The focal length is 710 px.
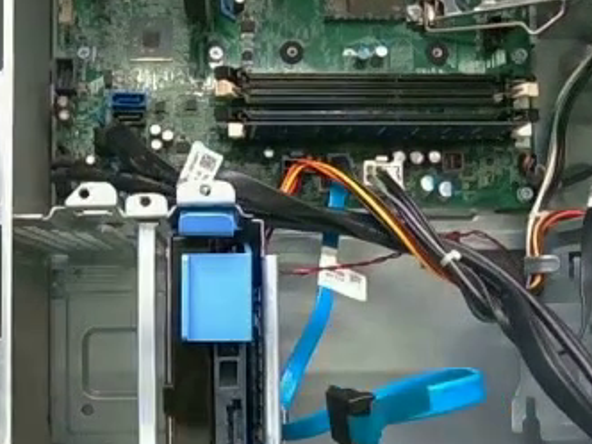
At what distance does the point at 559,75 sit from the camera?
15.40 inches

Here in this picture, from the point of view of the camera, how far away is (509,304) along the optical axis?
0.963 ft

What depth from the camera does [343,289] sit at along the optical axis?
309 millimetres

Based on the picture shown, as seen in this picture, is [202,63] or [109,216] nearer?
[109,216]

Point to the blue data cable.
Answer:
(387, 403)

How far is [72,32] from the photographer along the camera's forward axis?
0.354m

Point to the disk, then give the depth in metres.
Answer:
(213, 293), 0.209 metres

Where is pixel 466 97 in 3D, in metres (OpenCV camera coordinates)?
(0.085, -0.063, 0.369)

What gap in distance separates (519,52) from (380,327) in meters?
0.159

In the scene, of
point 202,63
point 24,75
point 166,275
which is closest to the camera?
point 166,275

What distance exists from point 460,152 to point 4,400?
253mm

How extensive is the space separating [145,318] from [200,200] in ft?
0.129

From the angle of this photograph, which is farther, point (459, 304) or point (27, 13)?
point (459, 304)

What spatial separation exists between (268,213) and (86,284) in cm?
11.7

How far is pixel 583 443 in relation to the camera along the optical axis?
1.083ft

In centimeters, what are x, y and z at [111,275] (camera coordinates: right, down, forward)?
(-9.5, 2.8, 35.6)

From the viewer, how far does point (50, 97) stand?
340mm

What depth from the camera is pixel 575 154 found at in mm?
388

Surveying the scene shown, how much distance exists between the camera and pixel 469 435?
1.224ft
